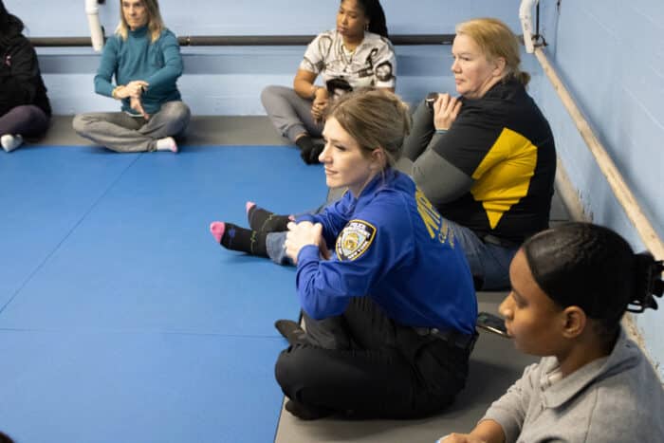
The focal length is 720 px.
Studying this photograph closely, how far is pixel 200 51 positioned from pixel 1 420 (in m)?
3.50

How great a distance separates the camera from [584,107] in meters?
3.58

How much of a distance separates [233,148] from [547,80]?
2.12 meters

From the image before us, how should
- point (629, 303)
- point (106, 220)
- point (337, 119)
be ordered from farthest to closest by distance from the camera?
point (106, 220), point (337, 119), point (629, 303)

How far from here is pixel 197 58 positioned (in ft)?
17.4

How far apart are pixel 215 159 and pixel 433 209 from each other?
2.59 metres

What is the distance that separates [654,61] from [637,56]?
0.22 m

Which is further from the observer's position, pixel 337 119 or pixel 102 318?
pixel 102 318

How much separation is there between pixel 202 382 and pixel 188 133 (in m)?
2.86

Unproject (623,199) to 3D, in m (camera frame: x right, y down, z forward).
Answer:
(1.03, -0.08, 2.52)

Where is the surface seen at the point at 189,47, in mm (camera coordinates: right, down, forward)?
(-1055, -1282, 5285)

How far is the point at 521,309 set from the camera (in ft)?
4.36

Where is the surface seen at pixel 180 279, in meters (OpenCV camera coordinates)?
(-0.67, 0.26, 3.17)

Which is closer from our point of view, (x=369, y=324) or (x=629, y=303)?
(x=629, y=303)

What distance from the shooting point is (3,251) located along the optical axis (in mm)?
3453

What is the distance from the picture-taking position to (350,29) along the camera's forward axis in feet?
14.8

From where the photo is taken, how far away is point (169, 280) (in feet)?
10.4

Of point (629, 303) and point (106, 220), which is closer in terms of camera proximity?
point (629, 303)

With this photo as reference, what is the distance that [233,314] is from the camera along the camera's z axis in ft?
9.52

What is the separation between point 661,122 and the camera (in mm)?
2443

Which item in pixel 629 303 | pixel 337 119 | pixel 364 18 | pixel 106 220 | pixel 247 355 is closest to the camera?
pixel 629 303

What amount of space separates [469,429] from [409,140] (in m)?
1.49

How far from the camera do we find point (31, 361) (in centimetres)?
264
